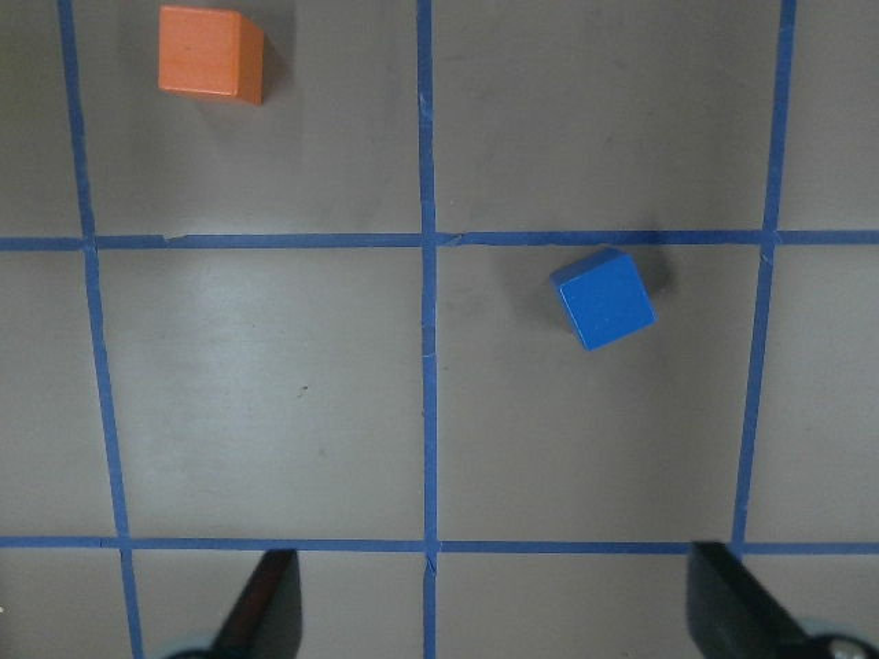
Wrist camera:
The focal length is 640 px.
[request] Quick check: fingertips to the blue block at (602, 294), along the approach axis, how far?
[reply] around 255 mm
[request] Sideways adjustment for the blue block at (602, 294)?
[reply] 89 mm to the right
[request] Do the fingers need to come up or go down in the wrist cam's view to aim at the blue block at (602, 294)?
[reply] up
